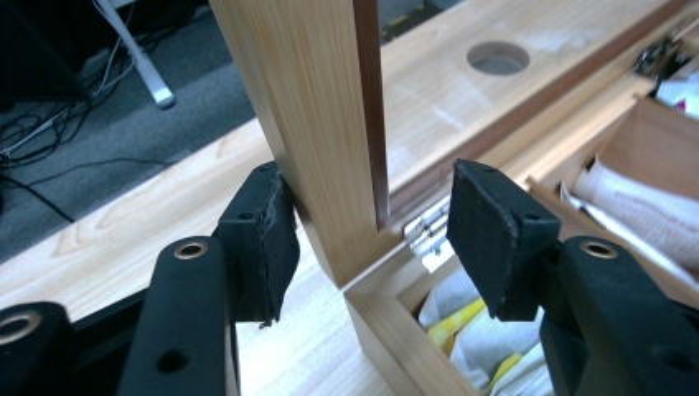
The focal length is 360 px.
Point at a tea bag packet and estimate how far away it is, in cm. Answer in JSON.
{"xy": [492, 339], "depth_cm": 12.9}
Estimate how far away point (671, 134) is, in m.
0.14
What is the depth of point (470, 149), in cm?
12.1
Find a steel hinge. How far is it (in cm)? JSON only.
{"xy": [426, 230], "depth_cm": 12.5}
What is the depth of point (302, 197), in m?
0.09
